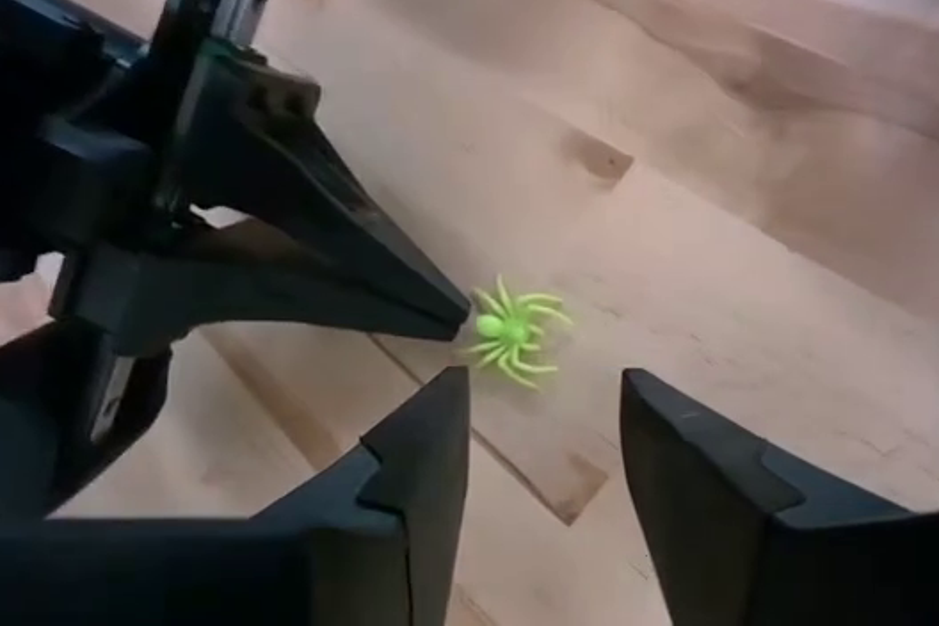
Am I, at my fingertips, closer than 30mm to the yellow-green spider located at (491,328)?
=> nope
